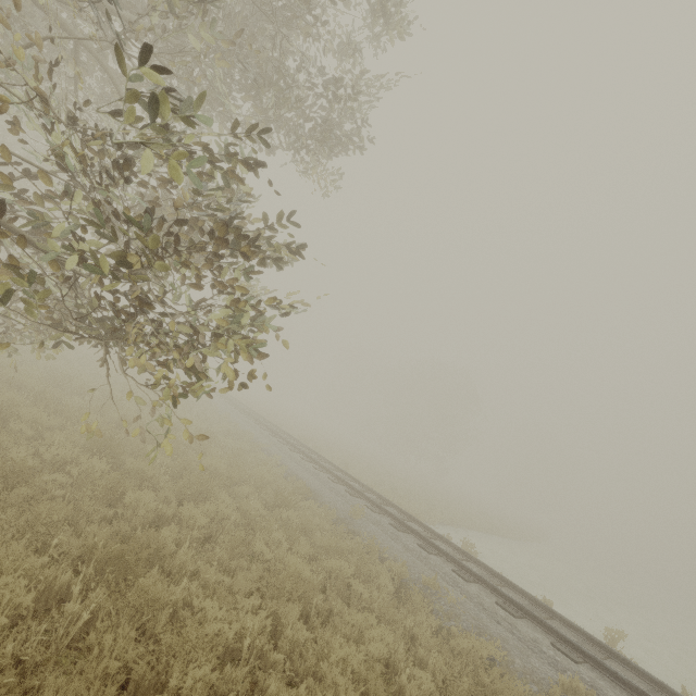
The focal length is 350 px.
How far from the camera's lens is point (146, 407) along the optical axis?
42.3 ft

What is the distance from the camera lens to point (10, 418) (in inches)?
283

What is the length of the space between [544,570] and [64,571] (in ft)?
86.8

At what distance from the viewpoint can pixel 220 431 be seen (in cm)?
1498

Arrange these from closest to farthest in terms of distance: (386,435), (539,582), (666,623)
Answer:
(539,582) → (666,623) → (386,435)

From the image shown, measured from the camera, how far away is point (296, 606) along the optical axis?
5.08 metres

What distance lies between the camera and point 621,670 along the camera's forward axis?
7395mm

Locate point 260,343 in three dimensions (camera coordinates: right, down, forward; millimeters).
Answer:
(-1089, -61, 4328)

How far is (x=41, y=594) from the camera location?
366cm

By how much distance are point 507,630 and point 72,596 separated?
7.79 meters

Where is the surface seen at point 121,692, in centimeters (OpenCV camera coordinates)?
(-210, 319, 323)

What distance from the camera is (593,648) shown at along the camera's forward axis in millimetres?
7766

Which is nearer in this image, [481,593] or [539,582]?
[481,593]

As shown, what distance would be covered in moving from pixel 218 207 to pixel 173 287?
1110mm

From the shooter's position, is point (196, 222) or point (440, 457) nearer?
point (196, 222)

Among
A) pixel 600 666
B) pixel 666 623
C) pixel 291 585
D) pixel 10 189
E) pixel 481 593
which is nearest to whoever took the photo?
pixel 10 189

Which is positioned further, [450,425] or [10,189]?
[450,425]

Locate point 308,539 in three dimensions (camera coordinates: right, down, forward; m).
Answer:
(-0.90, 4.33, 7.86)

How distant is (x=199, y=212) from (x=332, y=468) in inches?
570

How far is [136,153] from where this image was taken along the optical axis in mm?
5594

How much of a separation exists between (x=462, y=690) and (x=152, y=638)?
400cm
